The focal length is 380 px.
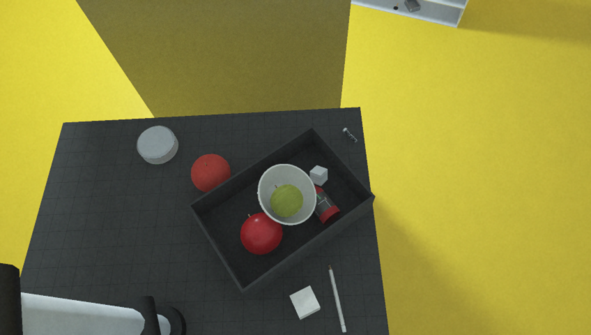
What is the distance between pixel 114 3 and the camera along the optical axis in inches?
40.79

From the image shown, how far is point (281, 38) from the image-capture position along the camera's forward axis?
1171 mm

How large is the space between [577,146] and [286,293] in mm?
1810

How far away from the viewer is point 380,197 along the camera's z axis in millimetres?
1787

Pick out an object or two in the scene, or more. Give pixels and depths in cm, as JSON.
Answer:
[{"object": "can", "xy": [157, 144], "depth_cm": 84.8}, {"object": "pencil", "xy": [336, 299], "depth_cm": 71.5}, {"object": "block", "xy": [304, 302], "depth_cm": 68.3}, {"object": "bowl", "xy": [287, 177], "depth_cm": 77.1}]

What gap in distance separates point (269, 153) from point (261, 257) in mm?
207

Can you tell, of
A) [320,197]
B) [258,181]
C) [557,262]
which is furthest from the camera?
[557,262]

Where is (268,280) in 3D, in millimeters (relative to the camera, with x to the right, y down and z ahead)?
(-50, 208, 712)

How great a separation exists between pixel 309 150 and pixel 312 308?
1.112ft

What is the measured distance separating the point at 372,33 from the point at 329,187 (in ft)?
5.499

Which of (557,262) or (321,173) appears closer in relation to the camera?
(321,173)

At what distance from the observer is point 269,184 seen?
2.482ft

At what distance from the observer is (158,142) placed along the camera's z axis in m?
0.850

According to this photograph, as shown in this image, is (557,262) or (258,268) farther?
(557,262)

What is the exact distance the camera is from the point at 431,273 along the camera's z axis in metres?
1.626

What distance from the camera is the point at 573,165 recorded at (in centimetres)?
181.4

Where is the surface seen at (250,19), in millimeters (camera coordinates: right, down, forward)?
(-129, -423, 1099)

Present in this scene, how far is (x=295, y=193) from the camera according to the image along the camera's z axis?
27.81 inches
